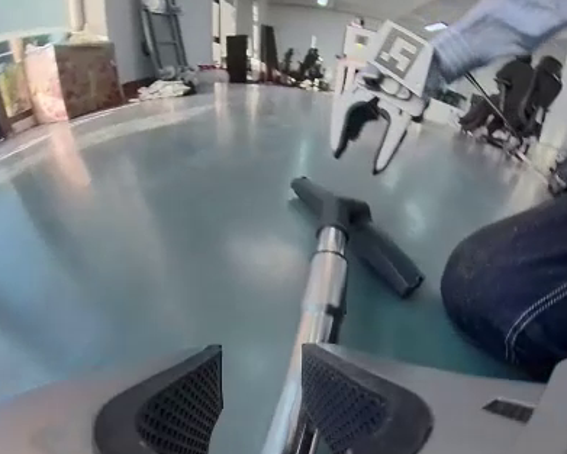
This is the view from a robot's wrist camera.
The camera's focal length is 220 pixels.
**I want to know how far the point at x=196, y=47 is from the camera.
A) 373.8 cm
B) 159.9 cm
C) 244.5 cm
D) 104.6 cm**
C) 244.5 cm

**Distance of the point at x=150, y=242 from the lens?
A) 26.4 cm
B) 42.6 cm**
A) 26.4 cm

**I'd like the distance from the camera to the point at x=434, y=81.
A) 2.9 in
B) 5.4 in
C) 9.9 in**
C) 9.9 in

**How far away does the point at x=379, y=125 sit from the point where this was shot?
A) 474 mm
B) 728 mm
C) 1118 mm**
C) 1118 mm

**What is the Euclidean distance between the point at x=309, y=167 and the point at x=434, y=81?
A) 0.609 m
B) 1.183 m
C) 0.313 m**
C) 0.313 m

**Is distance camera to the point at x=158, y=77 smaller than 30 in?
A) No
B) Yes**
A) No

